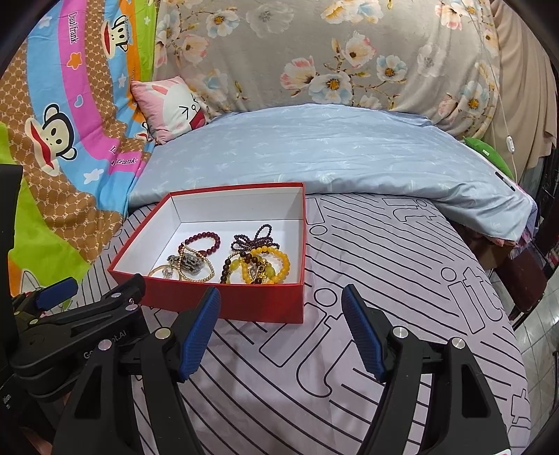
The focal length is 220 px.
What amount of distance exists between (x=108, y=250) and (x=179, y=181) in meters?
0.213

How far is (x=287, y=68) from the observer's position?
82.0 centimetres

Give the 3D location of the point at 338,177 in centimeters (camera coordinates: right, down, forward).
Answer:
(10.6, -10.6, 37.9)

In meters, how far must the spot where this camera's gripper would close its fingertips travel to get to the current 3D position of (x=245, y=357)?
0.103

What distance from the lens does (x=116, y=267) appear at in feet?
0.684

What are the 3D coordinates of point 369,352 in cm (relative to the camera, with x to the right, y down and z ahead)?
(3.5, 4.6, 7.2)

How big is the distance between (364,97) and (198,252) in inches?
43.39

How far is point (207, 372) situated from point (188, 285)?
0.286 feet

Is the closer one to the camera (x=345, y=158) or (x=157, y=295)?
(x=157, y=295)

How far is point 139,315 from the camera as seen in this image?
0.087 m

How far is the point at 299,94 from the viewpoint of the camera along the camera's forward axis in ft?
3.056

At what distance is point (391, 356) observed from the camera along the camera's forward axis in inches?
2.51

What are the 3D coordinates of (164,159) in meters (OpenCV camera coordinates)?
(-0.365, -0.240, 0.581)

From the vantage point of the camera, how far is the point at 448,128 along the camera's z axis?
2.608ft

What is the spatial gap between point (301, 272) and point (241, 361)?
0.105 meters

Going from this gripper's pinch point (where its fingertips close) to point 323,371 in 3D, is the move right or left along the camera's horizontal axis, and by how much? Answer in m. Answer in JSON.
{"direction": "right", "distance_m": 0.038}

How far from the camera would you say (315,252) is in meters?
0.285

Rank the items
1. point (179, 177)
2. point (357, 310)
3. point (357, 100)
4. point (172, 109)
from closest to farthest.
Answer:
1. point (357, 310)
2. point (179, 177)
3. point (172, 109)
4. point (357, 100)

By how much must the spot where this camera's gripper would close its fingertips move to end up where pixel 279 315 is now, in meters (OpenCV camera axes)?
(-0.002, 0.040, 0.070)

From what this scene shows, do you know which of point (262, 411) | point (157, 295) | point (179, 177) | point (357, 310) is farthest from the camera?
point (179, 177)

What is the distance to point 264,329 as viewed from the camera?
0.675 ft

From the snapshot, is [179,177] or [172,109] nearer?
[179,177]

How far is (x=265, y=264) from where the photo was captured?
10.39 inches

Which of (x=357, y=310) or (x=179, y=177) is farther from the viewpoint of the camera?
(x=179, y=177)

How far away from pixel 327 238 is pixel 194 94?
1079 millimetres

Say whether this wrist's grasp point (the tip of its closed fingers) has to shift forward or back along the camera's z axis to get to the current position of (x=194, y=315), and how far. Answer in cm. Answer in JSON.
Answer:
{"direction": "back", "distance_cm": 4.1}

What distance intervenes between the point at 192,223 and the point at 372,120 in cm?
87.3
